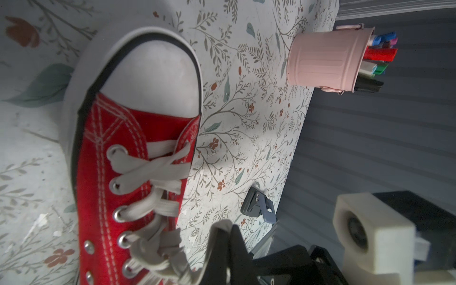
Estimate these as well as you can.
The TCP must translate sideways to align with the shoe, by 2 inches to the left.
